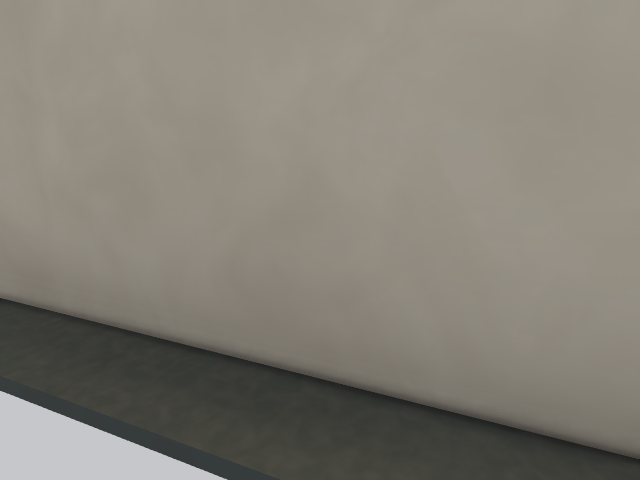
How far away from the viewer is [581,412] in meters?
0.845

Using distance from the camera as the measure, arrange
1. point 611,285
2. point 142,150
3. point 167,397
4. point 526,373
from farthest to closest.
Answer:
point 142,150, point 167,397, point 526,373, point 611,285

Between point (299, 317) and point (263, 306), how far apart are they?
10.6cm

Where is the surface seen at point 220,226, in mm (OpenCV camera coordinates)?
(-258, -35, 1094)

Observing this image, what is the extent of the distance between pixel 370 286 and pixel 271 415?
36.9 cm

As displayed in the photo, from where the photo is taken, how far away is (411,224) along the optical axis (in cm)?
88.8

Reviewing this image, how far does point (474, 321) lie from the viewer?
886mm

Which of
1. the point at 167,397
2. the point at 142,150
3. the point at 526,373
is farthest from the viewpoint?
the point at 142,150

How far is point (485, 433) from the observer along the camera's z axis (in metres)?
0.895

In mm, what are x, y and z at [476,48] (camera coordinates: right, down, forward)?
(281, -344, 757)

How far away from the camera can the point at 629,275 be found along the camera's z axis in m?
0.751

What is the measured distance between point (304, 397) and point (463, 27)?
857 mm

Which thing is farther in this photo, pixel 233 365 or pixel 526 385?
pixel 233 365

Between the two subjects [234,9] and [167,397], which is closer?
[234,9]

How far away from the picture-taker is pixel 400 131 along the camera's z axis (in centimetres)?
84.8

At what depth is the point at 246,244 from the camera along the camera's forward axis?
3.528 feet

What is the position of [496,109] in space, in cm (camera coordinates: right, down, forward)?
(32.2, -23.8, 76.9)

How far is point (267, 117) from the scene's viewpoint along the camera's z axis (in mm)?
960

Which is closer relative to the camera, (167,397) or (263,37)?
(263,37)

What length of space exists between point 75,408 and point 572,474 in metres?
1.081

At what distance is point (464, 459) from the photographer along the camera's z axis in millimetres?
827

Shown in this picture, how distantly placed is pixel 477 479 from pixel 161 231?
3.154 feet

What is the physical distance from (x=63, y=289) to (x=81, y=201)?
355mm
